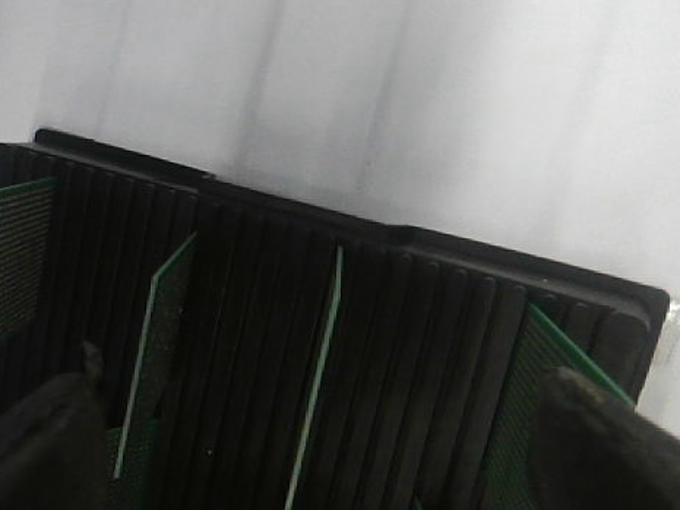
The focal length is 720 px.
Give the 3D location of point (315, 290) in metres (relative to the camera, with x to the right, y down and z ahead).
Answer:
(-0.009, 0.012, 0.254)

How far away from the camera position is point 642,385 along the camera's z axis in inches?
9.31

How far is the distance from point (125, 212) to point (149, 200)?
0.037 feet

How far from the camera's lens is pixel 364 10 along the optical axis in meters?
0.292

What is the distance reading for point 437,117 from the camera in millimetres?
284

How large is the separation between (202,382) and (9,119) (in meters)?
0.169

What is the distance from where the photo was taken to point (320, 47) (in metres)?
0.297

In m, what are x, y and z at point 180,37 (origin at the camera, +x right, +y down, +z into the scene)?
(-0.070, -0.096, 0.315)

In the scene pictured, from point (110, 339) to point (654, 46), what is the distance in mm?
227

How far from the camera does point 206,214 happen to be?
0.265 meters

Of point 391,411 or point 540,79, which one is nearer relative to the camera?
point 391,411

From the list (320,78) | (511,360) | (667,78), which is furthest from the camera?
(320,78)

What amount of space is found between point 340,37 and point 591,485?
23.5cm

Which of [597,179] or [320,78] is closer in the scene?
[597,179]

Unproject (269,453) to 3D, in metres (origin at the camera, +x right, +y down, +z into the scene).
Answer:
(-0.026, 0.073, 0.263)

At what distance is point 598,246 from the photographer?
0.267 m

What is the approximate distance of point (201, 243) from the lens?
0.267 meters

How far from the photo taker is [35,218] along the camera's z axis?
26.5cm

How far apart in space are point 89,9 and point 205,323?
16.3 centimetres

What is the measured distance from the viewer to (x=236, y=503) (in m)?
0.267

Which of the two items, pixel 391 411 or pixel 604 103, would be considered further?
pixel 604 103

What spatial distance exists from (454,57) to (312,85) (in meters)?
0.058

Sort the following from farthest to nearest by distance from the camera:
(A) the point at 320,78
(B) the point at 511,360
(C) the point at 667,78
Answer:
(A) the point at 320,78 > (C) the point at 667,78 > (B) the point at 511,360
